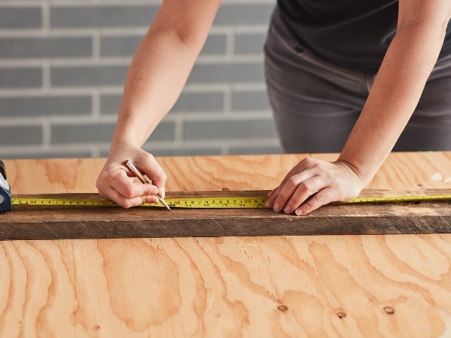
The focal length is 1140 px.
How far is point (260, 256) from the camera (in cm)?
142.3
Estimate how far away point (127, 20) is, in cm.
259.1
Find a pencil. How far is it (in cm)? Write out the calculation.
Position in the image: (144, 180)
Opposite edges: (126, 160), (170, 210)
Span in the image = √((170 − 126)² + (210 − 160)²) = 67 px
Actual span ≈ 8.9 cm
Depth = focal length × actual span ÷ span in the image = 1140 × 8.9 ÷ 67 = 151.4 cm
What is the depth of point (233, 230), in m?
1.48
